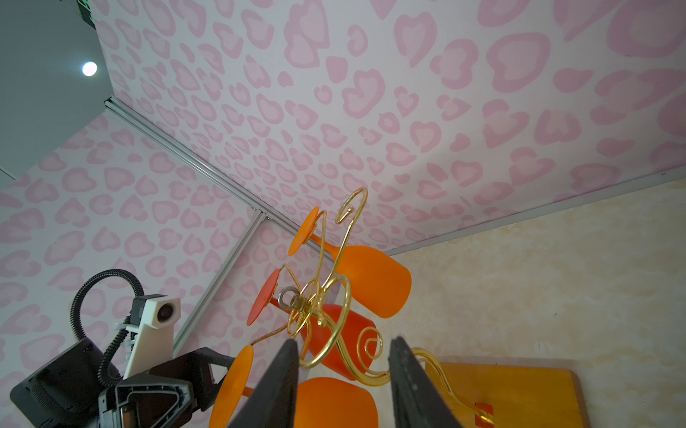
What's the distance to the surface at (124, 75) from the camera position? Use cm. 66.0 cm
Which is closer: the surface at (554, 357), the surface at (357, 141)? The surface at (554, 357)
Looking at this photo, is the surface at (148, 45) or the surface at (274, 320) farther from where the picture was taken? The surface at (274, 320)
